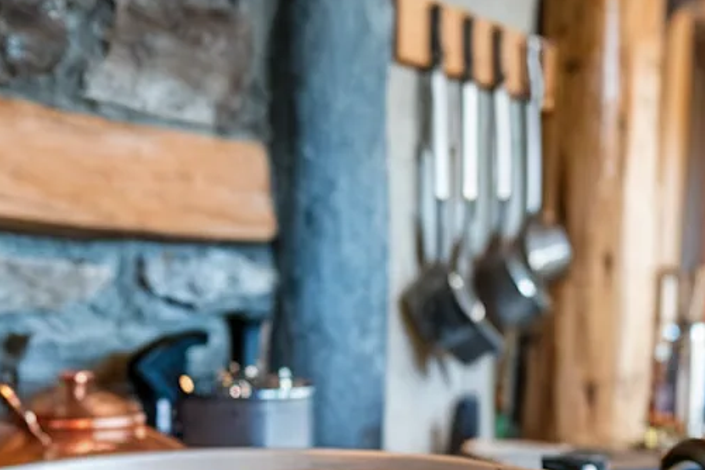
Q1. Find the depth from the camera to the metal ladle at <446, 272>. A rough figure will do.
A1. Close to 1.5 meters.

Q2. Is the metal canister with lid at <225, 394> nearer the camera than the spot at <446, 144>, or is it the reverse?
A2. The nearer one is the metal canister with lid at <225, 394>.

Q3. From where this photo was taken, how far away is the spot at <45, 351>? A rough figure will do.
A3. It's roughly 1.2 meters from the lens.

